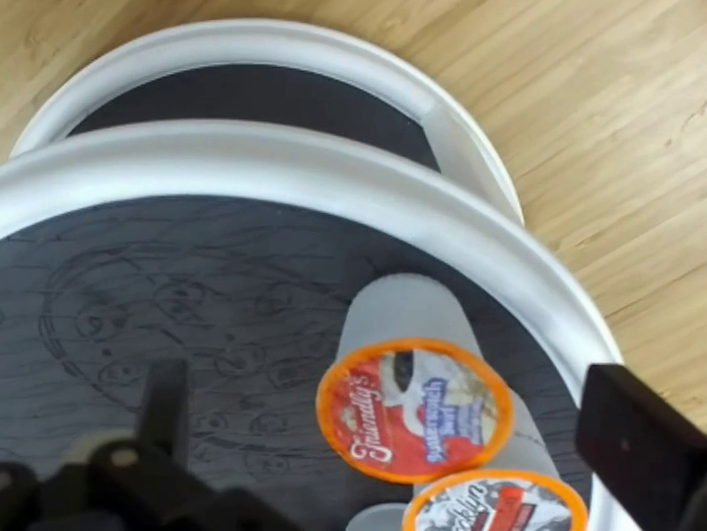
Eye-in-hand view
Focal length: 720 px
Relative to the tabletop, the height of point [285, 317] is 176 millimeters.
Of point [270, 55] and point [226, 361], point [270, 55] is lower.
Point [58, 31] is 0 millimeters above the tabletop.
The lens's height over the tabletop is 366 millimeters.
